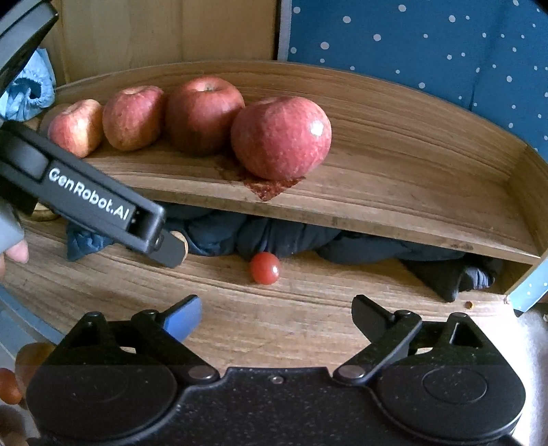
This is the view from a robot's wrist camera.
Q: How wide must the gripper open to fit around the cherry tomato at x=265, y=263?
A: 23 millimeters
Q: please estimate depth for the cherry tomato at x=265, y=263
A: 194 millimeters
